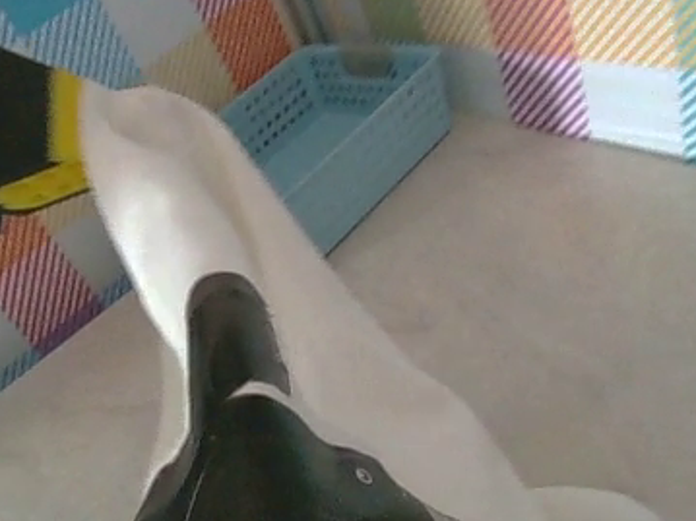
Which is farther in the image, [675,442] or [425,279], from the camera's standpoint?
[425,279]

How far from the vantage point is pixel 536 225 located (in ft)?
2.065

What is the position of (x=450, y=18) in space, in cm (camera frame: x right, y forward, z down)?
(9.4, 73.0, -22.3)

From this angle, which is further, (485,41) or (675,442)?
(485,41)

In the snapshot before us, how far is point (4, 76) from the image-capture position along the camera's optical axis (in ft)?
0.889

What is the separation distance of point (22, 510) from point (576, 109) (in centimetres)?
57.5

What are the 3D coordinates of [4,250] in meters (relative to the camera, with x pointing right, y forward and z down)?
(-0.345, 0.741, -0.010)

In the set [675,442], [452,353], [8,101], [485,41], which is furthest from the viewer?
[485,41]

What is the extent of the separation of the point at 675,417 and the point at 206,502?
429 mm

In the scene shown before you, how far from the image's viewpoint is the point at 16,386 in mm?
718

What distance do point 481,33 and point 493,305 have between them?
27.5cm

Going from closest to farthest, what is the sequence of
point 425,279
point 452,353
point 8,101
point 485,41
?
1. point 8,101
2. point 452,353
3. point 425,279
4. point 485,41

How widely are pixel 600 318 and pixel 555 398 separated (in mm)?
72

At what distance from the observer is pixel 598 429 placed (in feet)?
1.531

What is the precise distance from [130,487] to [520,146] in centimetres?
45.4

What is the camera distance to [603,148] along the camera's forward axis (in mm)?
676

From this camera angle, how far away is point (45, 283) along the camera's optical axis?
779 mm

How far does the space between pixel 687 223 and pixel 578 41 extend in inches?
6.80

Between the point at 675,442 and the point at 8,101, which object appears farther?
the point at 675,442

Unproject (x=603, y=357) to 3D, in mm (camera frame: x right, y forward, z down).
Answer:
(166, 507, 64)

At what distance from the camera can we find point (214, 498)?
0.280 ft

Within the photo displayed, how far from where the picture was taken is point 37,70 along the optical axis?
27.2cm

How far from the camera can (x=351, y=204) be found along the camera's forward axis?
69.9 centimetres
